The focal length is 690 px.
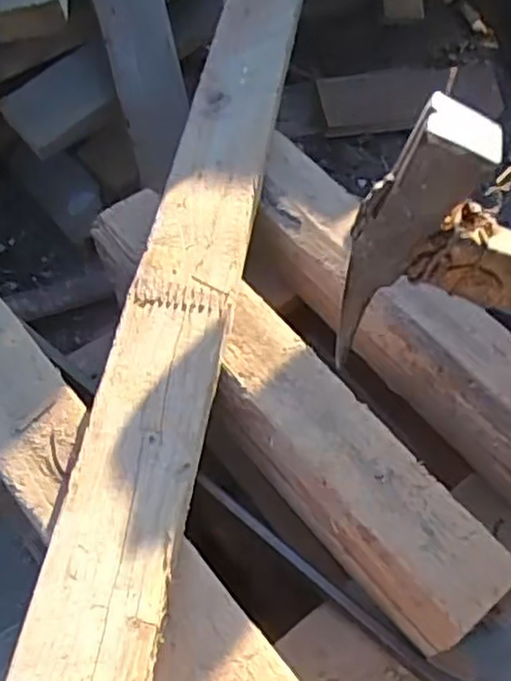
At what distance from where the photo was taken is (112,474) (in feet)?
1.62

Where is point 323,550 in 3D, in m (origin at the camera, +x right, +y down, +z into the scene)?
(0.056, 0.174, 0.562)

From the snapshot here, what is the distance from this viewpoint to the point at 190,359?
21.65 inches

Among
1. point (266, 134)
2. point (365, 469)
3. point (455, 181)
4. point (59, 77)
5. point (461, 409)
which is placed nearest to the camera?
point (455, 181)

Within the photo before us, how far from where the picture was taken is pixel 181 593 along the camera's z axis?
1.631 feet

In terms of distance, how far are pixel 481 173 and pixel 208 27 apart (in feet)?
2.62

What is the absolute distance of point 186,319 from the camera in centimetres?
57.5

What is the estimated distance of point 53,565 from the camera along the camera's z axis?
455 mm

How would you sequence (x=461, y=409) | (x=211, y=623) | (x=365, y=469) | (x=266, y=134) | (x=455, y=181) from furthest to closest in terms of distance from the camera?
(x=266, y=134), (x=461, y=409), (x=365, y=469), (x=211, y=623), (x=455, y=181)

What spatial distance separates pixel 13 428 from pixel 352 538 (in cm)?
28.9

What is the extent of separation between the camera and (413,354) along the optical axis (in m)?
0.64

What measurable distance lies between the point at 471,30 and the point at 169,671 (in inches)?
53.62

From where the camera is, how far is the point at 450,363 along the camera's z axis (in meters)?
0.62

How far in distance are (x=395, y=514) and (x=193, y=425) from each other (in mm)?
175

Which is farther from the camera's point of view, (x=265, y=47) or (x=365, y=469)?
(x=265, y=47)

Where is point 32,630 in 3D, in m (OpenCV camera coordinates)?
(-0.145, 0.189, 0.431)

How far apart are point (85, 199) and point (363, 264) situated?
79.4 centimetres

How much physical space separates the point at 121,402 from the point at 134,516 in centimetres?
9.4

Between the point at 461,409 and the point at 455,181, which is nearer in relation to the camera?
the point at 455,181

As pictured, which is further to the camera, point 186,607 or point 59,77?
point 59,77

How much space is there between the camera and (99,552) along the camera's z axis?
0.46 metres

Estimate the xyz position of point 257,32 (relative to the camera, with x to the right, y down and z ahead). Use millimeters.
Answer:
(1, -343, 804)

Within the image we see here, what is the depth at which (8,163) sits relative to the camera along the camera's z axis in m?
1.01
